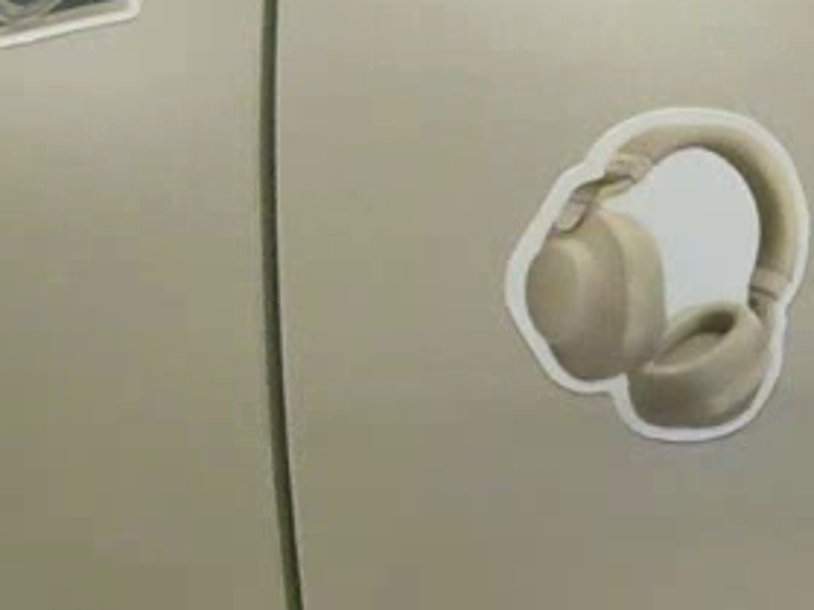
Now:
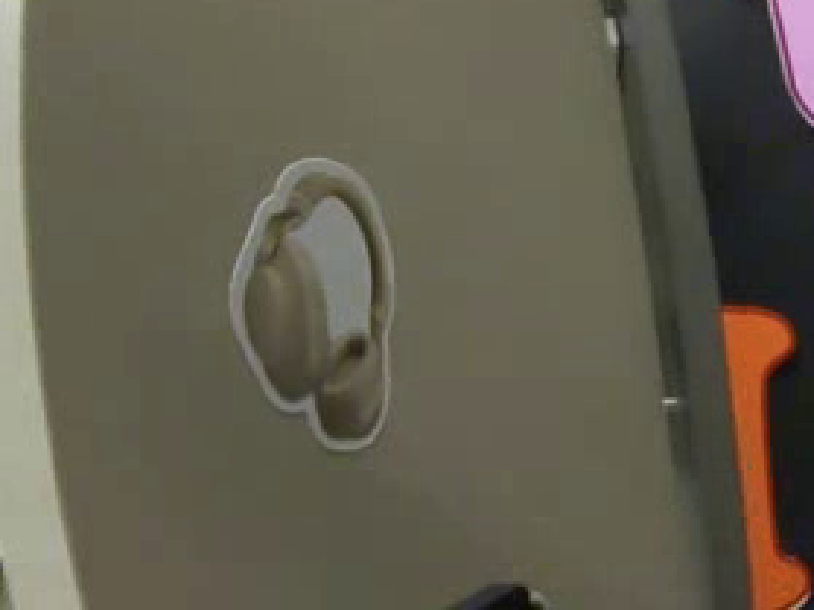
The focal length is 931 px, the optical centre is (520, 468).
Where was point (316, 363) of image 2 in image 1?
moved
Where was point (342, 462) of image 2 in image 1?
moved
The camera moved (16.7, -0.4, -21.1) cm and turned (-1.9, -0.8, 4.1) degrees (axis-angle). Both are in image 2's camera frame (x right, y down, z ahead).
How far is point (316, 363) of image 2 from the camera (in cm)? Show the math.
Same point in image 1: it moved, so can't triangulate
Depth ~ 16.6 cm
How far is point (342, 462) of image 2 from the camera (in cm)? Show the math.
Same point in image 1: it moved, so can't triangulate
Depth ~ 17.0 cm
